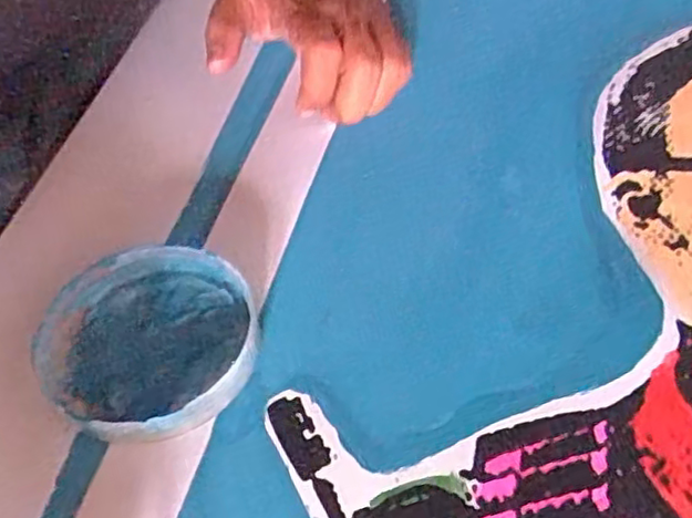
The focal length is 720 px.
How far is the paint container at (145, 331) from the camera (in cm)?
30.1
